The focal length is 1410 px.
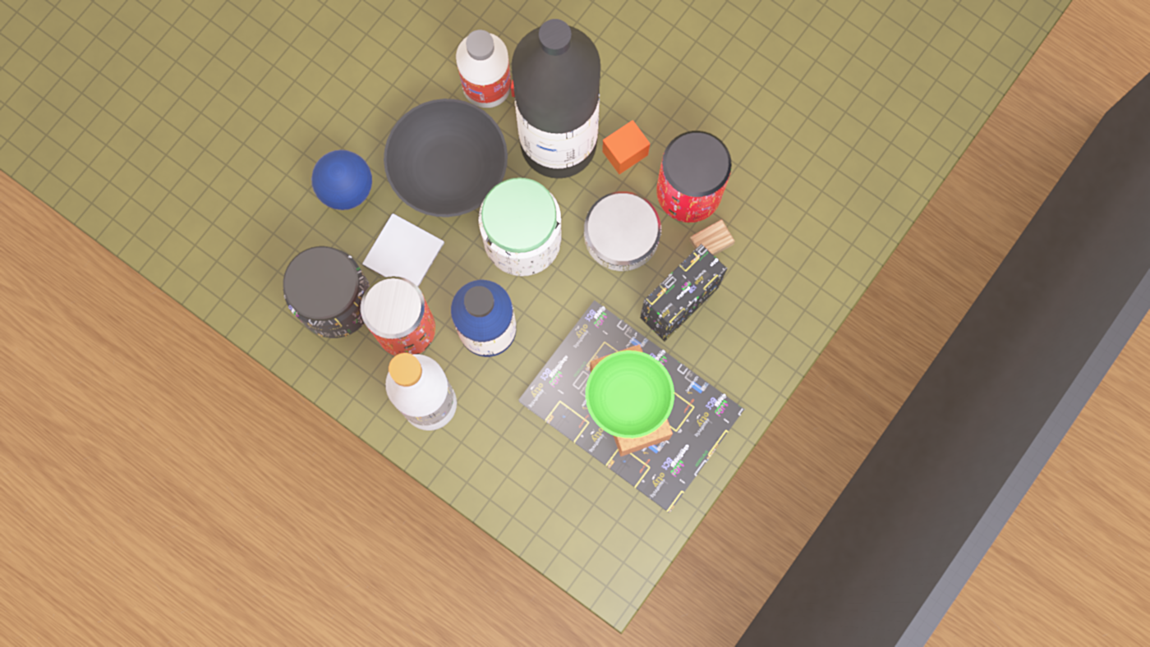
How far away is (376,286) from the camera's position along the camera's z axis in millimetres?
1459

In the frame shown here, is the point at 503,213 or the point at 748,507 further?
the point at 748,507

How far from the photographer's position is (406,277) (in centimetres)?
157.9

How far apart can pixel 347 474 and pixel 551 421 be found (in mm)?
845

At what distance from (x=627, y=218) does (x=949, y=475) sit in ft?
1.461

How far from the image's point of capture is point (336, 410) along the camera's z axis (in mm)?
1556

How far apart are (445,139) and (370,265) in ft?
0.553

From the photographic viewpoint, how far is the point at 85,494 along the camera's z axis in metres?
2.296

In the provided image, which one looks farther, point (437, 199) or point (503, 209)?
point (437, 199)

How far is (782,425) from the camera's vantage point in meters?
2.319

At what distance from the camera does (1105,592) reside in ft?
7.436

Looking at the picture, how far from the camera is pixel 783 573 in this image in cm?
227.2

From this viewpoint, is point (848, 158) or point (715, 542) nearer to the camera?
point (848, 158)

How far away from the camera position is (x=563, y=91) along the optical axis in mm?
1365

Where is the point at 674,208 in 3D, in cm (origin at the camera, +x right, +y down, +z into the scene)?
(11.0, -12.7, 155.6)

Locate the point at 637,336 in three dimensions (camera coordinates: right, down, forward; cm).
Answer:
(6.8, 1.4, 156.1)

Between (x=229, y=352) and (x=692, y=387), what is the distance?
105.7cm
